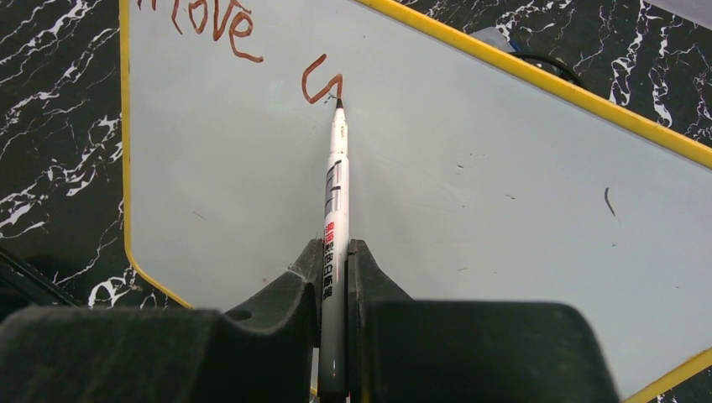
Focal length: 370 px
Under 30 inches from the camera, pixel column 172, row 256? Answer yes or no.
yes
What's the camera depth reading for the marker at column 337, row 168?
Maybe 6.1 inches.
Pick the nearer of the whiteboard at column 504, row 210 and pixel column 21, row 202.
The nearer one is the whiteboard at column 504, row 210.
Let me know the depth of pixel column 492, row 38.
Roughly 16.2 inches.
